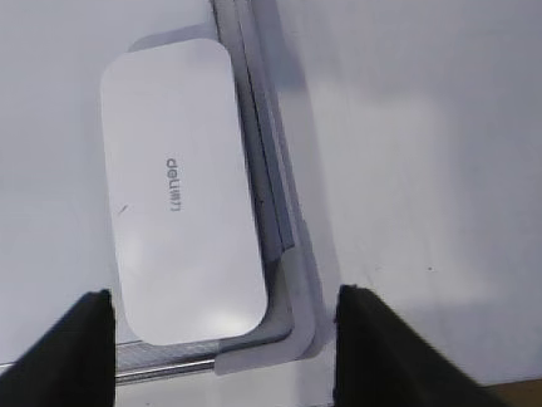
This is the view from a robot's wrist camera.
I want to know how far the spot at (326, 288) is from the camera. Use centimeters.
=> 28.4
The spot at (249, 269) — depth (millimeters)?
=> 249
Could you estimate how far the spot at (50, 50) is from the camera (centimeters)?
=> 31.1
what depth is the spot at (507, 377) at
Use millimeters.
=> 270
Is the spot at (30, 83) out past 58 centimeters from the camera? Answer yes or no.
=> No.
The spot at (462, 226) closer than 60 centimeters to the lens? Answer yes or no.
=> Yes.
